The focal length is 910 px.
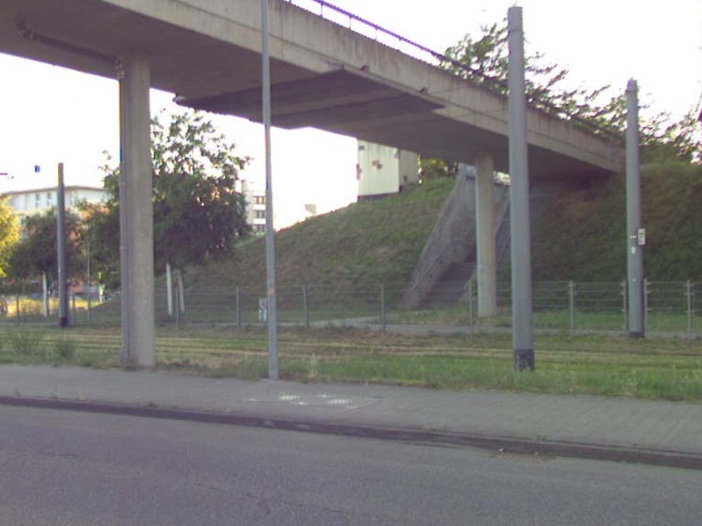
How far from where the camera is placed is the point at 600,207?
3989cm

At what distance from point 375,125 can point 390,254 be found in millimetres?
16057

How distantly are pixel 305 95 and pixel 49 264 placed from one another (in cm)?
2134

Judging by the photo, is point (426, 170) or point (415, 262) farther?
point (426, 170)

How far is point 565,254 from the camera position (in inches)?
1484

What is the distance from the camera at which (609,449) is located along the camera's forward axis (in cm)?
913

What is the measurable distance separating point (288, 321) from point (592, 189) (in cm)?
1541

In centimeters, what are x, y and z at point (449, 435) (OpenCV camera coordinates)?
(99, 175, 979)

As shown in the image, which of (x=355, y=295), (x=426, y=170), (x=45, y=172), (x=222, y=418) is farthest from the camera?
(x=426, y=170)

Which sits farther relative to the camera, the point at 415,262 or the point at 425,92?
the point at 415,262

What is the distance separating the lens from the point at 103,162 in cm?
3600

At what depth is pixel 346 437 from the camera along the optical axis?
33.3ft

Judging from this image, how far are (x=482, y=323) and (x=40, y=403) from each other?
20.5 metres

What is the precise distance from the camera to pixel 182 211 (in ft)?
107

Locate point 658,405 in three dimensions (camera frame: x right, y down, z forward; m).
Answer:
(3.53, 1.65, 11.71)

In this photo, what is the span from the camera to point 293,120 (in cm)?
2482

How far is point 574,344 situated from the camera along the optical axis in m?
23.7

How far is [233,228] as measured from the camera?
3314cm

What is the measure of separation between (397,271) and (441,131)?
13012mm

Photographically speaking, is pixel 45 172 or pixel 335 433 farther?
pixel 45 172

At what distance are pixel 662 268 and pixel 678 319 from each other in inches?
272

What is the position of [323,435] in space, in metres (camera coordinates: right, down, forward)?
(-0.31, 1.86, 10.11)

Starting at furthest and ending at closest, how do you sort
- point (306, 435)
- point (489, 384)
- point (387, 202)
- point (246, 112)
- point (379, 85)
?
point (387, 202), point (246, 112), point (379, 85), point (489, 384), point (306, 435)
